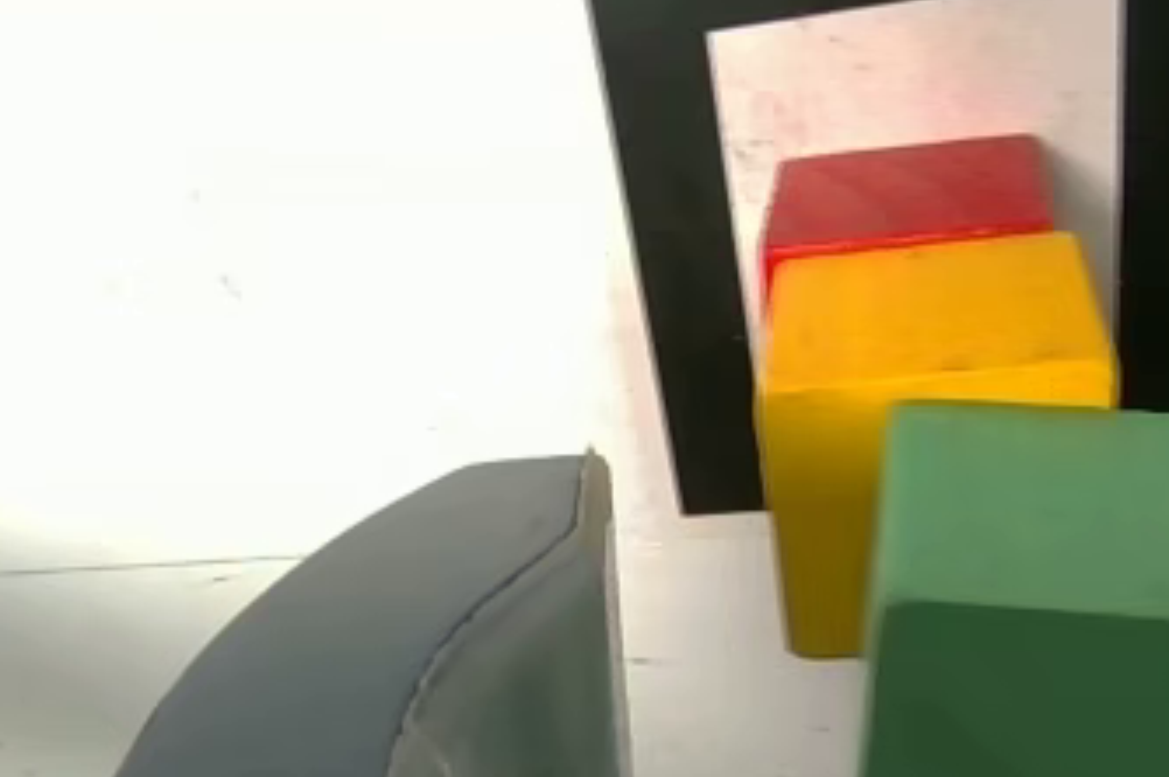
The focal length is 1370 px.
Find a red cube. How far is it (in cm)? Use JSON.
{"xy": [960, 190], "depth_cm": 19.8}
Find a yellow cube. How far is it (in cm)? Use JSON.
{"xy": [974, 316], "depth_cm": 16.6}
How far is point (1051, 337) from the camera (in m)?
0.16
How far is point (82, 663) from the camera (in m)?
0.32
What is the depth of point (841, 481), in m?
0.17
